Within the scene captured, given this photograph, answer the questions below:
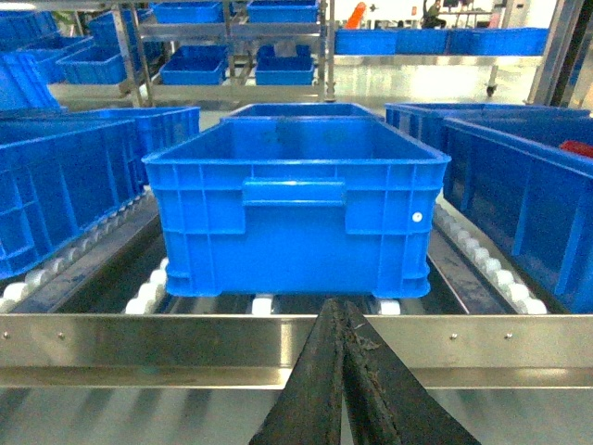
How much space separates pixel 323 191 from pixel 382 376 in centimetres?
29.5

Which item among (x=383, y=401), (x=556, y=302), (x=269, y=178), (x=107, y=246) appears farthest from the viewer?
(x=107, y=246)

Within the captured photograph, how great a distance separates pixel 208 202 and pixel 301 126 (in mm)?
447

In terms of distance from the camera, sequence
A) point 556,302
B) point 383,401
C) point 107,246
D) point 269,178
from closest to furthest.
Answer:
point 383,401 < point 269,178 < point 556,302 < point 107,246

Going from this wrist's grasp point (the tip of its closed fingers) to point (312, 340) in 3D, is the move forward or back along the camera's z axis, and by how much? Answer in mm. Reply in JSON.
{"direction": "back", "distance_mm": 22}

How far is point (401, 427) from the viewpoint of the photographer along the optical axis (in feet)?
0.200

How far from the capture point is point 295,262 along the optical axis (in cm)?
40.9

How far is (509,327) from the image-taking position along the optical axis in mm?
371

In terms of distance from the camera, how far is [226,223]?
0.389m

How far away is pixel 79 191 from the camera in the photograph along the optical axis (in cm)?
60.0

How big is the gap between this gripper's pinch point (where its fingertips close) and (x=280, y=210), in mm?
284

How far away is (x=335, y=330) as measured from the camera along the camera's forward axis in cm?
8.3

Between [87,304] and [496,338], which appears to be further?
[87,304]

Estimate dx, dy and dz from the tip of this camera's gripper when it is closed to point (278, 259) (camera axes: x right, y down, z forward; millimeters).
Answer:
(-35, 8, 306)

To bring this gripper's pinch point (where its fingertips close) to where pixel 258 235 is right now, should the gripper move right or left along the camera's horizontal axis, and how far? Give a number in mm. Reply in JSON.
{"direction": "left", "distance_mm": 55}

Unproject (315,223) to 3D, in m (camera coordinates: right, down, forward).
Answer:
(0.014, -0.007, 0.386)

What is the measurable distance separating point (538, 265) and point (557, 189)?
0.099 metres

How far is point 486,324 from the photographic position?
36.9 centimetres

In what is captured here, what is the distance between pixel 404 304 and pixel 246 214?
209 mm

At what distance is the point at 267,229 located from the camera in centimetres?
39.1

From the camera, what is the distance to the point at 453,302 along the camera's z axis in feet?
1.377

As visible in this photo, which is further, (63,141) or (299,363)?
(63,141)

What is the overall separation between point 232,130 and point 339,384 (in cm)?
74.2

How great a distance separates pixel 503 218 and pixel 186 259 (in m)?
0.462

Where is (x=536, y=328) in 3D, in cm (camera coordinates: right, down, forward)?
(23.6, 9.9, 37.2)

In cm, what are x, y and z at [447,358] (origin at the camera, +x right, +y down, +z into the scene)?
(14.6, 12.8, 37.1)

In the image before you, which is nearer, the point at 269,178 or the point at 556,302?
the point at 269,178
